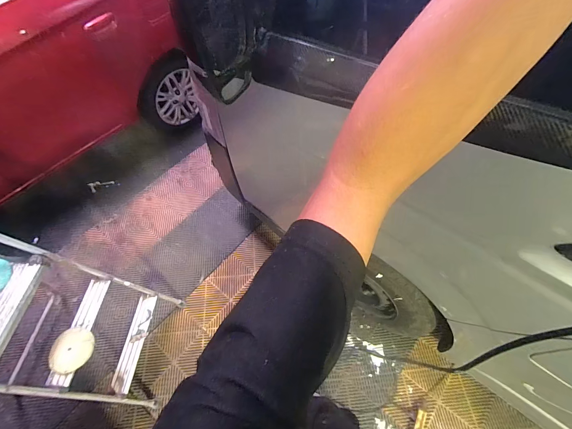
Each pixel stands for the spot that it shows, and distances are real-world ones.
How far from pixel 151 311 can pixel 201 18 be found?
1214 millimetres

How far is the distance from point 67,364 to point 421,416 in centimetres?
139.9

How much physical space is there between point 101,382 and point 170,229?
2.770 feet

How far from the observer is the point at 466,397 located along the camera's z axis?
4.359 feet

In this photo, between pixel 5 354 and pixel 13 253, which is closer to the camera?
pixel 13 253

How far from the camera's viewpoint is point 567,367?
0.69 m

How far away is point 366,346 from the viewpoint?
1409mm

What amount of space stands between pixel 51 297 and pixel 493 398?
83.95 inches

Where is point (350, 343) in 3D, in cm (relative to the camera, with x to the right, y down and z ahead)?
(32.2, 63.9, 141.4)

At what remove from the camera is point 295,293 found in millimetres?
189

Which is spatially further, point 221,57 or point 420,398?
point 420,398

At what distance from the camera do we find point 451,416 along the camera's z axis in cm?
127.4

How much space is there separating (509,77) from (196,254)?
171.2 centimetres

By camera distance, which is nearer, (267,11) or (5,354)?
(267,11)

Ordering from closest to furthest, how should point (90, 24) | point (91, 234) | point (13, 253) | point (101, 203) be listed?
point (13, 253) → point (90, 24) → point (91, 234) → point (101, 203)

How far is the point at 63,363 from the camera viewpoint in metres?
0.92

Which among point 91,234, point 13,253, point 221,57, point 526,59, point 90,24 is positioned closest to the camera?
point 526,59

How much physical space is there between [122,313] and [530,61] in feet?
5.78

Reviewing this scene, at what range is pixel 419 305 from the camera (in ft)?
3.49

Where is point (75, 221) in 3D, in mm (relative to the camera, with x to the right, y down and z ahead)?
(-1312, 43, 1773)

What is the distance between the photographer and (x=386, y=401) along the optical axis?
1.28 m

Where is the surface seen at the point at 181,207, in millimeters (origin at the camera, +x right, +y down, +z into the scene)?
(-666, -42, 1823)

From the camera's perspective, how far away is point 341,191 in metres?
0.20
